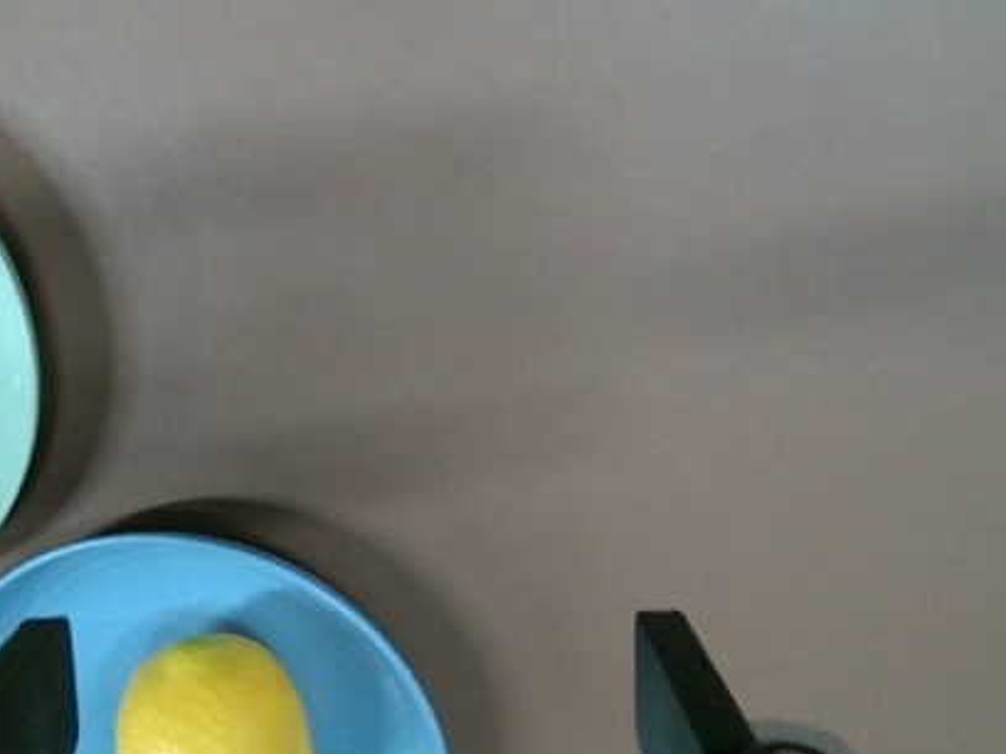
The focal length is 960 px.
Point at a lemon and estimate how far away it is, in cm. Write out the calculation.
Pixel: (213, 752)
Edges: (117, 750), (311, 750)
Size in pixels = 311 - 117 = 194 px
Real size: about 6.5 cm
Distance from the camera = focal length * real size / size in pixels = 960 * 6.5 / 194 = 32.2 cm
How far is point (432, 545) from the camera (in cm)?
33.4
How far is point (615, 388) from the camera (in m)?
0.313
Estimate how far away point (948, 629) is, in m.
0.318
